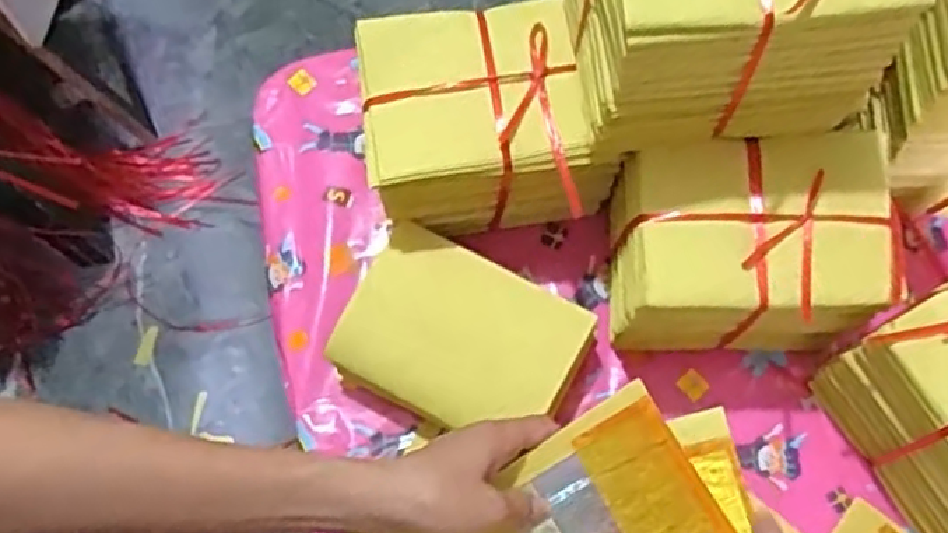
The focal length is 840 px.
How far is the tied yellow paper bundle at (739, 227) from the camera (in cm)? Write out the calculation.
Opposite edges: (610, 247), (901, 247)
Physical size ≈ 20.6 cm
Size in the image = 901 - 610 = 291 px
Distance = focal length × physical size / size in the image = 840 × 20.6 / 291 = 59.5 cm
